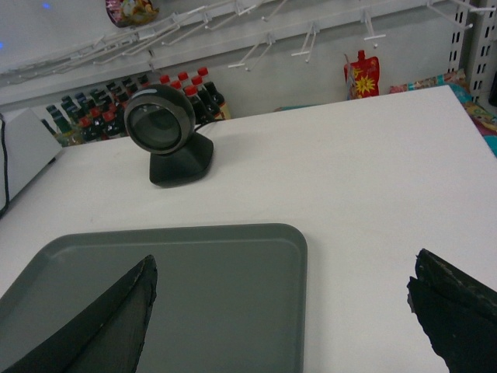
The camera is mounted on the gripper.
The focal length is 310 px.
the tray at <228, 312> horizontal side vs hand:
left
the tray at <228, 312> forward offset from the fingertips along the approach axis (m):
0.115
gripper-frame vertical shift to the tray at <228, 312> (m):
down: 0.169
